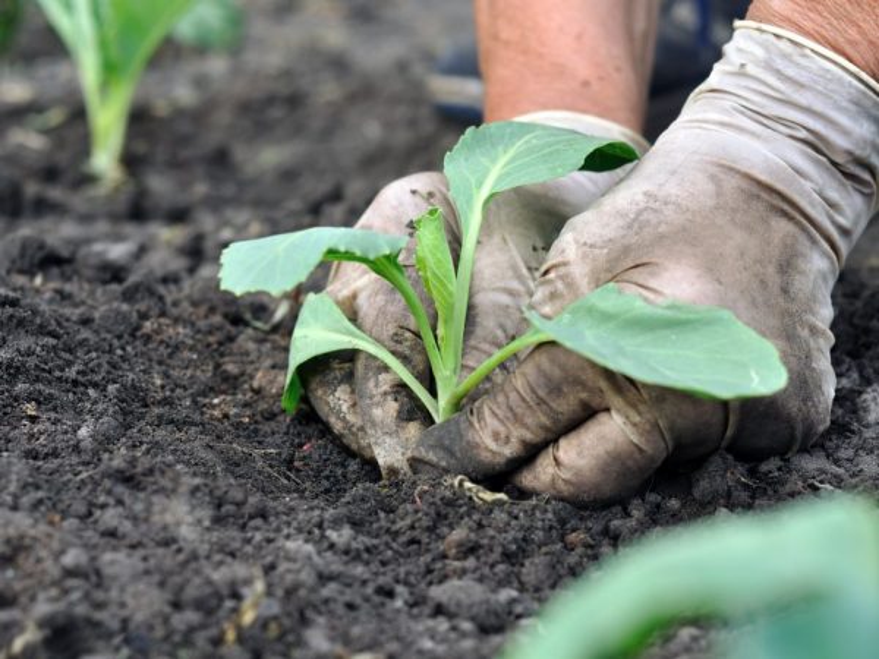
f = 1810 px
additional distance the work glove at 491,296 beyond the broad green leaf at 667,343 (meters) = 0.119
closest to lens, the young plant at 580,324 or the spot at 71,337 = young plant at 580,324
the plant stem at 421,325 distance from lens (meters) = 0.688
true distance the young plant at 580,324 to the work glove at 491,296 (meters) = 0.108
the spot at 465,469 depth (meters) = 0.680
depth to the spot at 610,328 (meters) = 0.613
